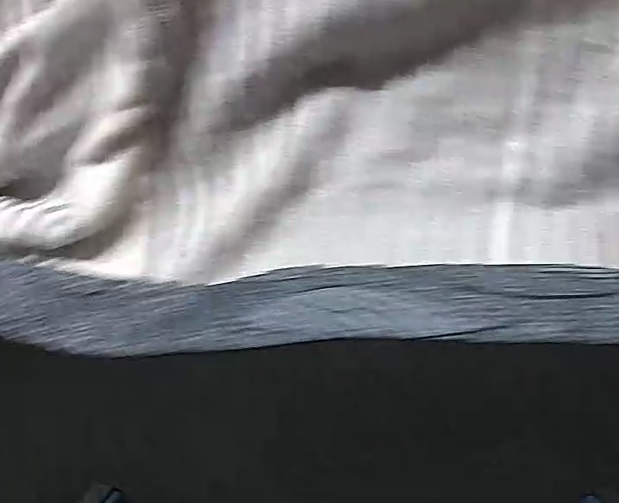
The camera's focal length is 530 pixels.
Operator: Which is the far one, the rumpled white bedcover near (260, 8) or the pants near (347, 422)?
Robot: the rumpled white bedcover
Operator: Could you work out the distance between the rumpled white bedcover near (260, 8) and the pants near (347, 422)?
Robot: around 16.7 cm
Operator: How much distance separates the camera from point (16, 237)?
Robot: around 26.1 cm
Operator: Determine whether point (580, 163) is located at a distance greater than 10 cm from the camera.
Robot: yep
